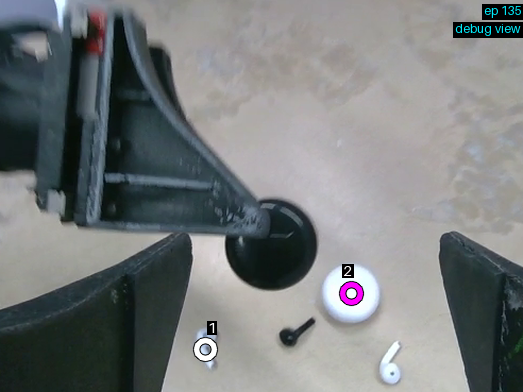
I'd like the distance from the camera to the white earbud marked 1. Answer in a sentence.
The distance between the lens and the white earbud marked 1 is 34.8 centimeters.

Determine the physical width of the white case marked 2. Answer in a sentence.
From the image, the width of the white case marked 2 is estimated at 4.9 centimeters.

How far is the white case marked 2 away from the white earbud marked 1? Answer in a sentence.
The Euclidean distance from the white case marked 2 to the white earbud marked 1 measures 13.0 centimeters.

